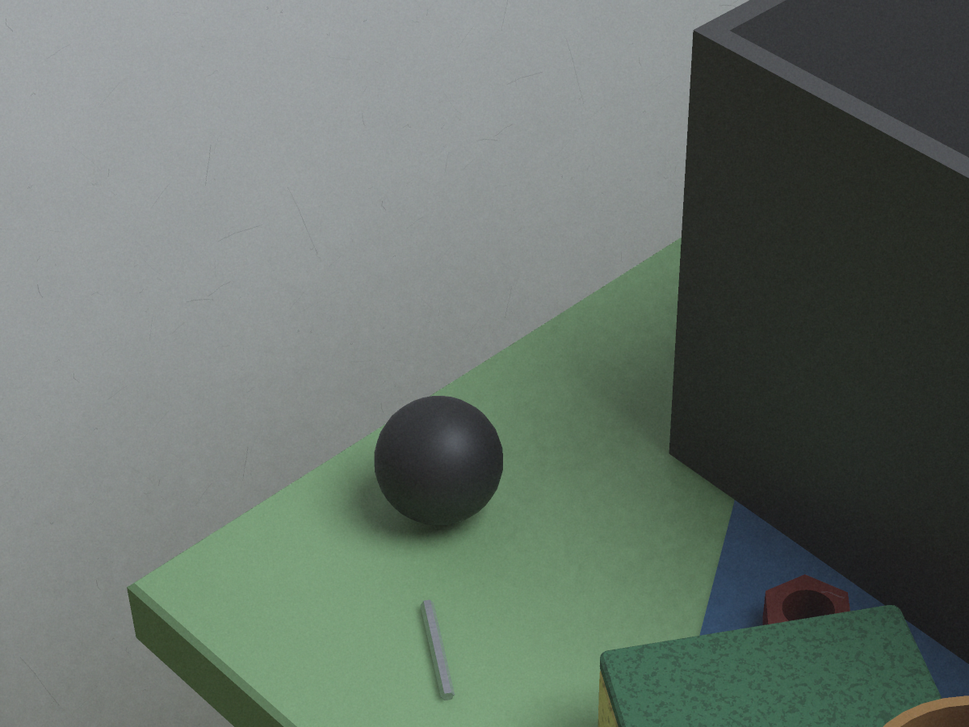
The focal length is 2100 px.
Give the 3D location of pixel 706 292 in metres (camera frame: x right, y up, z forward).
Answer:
(0.071, 0.022, 0.667)

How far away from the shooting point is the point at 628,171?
4.269ft

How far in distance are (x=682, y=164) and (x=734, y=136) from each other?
72.3 cm

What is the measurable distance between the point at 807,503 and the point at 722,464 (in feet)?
0.123

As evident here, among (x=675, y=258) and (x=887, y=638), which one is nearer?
(x=887, y=638)

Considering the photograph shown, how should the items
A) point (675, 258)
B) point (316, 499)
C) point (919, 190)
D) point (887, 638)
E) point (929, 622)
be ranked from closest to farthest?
point (919, 190) < point (887, 638) < point (929, 622) < point (316, 499) < point (675, 258)

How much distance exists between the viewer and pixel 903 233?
0.585m

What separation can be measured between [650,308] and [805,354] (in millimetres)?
150

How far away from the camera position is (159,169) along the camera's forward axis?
1.017m

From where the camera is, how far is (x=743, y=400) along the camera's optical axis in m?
0.678

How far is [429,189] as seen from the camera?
1172 mm

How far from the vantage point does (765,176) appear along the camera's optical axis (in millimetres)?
619

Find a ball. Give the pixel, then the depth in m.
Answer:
[438,460], 0.674 m

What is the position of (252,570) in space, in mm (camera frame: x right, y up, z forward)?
(-76, -68, 688)

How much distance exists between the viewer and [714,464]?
70.7 cm

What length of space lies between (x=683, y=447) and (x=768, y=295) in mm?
90

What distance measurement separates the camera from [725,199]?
0.638m

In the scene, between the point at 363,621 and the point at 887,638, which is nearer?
the point at 887,638
